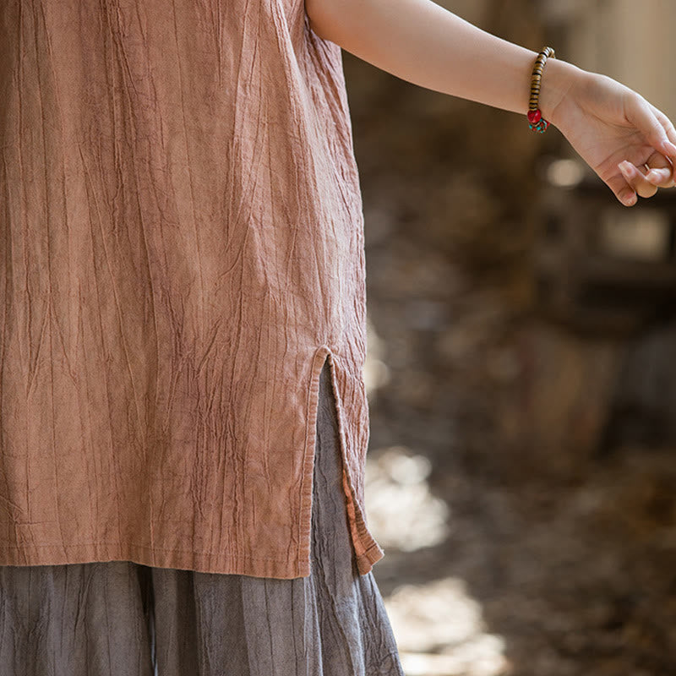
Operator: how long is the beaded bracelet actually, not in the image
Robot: About 6.8cm.
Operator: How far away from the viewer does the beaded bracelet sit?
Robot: About 117.9cm.
